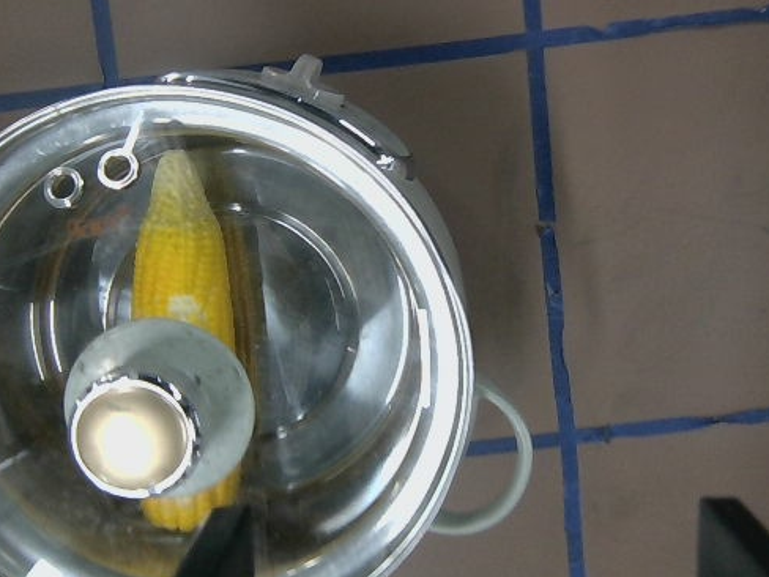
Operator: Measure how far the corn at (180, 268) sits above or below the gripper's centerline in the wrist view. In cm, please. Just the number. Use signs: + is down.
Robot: -3.4
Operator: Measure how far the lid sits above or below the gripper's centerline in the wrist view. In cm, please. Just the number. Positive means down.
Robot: -4.4
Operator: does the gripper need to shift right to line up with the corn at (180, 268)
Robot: Nope
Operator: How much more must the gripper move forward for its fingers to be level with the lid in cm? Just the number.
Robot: 20.6
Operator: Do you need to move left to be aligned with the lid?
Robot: Yep
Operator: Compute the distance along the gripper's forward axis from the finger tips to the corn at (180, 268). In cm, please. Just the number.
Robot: 18.7
